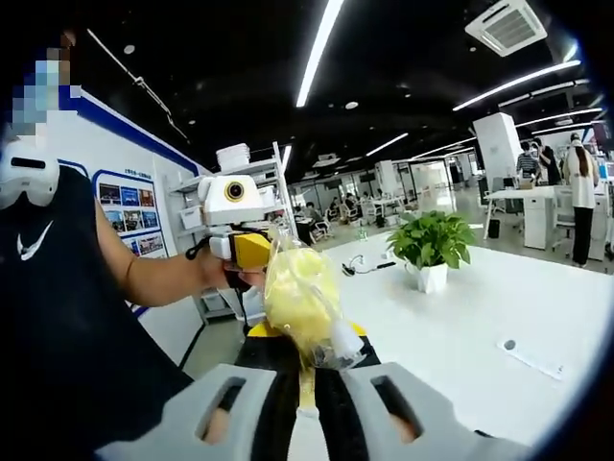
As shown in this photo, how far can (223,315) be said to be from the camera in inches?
97.39

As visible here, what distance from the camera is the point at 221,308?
2.362 meters

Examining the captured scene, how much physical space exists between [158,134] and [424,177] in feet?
20.335

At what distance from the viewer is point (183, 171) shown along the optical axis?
8.946 ft

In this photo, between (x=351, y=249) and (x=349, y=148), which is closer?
(x=351, y=249)

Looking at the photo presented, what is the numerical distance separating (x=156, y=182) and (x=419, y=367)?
277.0 cm

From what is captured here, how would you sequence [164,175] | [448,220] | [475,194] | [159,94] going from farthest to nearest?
1. [475,194]
2. [164,175]
3. [159,94]
4. [448,220]

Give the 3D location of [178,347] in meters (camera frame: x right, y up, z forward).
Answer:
(-1.359, -1.266, 1.515)

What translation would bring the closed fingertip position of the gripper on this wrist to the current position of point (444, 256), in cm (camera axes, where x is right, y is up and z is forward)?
(46.8, -5.2, 46.3)

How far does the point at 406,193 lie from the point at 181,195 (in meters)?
5.485

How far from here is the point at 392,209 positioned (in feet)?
17.986

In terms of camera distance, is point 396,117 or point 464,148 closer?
point 396,117

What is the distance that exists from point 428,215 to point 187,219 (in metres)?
2.432

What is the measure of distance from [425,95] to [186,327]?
506.3 centimetres

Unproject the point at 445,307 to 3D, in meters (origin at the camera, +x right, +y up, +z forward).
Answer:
(0.480, -0.285, 0.547)

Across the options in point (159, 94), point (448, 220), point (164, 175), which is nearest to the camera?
point (448, 220)

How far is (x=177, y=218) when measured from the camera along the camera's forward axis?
7.426 ft

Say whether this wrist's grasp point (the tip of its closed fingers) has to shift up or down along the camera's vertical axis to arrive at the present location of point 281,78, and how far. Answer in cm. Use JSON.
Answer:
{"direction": "up", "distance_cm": 192.1}

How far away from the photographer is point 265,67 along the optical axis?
1757 millimetres

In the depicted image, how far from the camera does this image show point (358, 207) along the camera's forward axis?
586.1 centimetres

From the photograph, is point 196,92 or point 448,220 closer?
point 448,220

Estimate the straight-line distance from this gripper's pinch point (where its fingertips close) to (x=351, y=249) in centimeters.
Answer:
158.3

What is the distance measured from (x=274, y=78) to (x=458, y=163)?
221.07 inches

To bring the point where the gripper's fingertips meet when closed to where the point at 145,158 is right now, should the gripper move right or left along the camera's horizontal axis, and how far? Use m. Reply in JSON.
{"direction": "left", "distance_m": 1.902}

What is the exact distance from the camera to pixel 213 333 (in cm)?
202.0

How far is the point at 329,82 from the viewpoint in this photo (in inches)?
90.23

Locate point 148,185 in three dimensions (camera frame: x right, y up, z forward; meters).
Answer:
(-1.805, 0.458, 1.718)
